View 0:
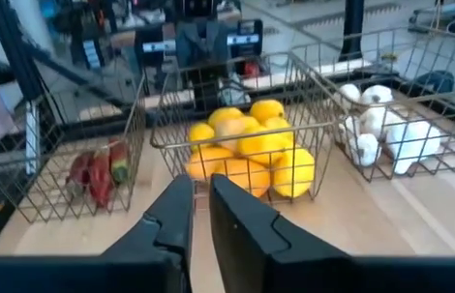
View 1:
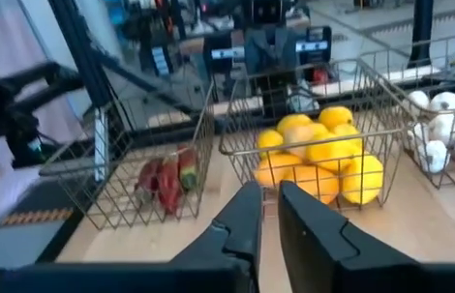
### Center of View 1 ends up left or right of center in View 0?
left

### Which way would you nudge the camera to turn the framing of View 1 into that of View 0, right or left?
right

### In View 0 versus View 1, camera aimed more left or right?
right

